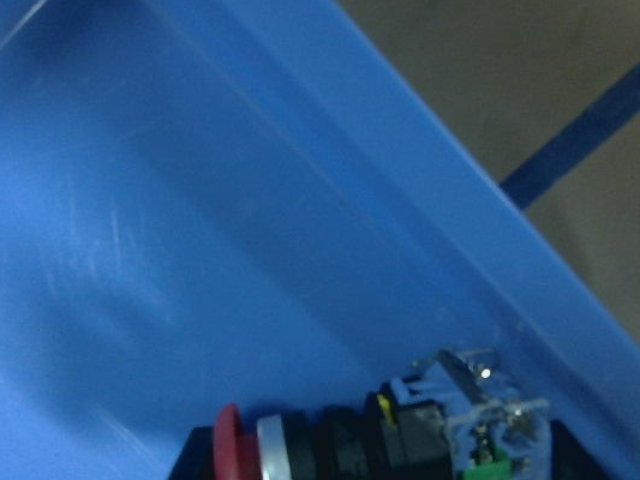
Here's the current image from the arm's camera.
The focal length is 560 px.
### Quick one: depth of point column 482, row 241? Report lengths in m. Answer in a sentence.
In camera coordinates, point column 482, row 241 has a depth of 0.11 metres.

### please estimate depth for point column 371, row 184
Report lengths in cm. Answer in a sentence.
The distance from the camera to point column 371, row 184 is 12 centimetres.

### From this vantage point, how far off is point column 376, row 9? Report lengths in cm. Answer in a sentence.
The distance between the lens and point column 376, row 9 is 13 centimetres.

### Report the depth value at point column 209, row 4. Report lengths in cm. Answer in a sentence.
The estimated depth of point column 209, row 4 from the camera is 10 centimetres.

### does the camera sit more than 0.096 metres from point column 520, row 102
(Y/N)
Y

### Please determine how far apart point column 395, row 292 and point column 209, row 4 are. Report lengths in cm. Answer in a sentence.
The direct distance between point column 395, row 292 and point column 209, row 4 works out to 8 centimetres.

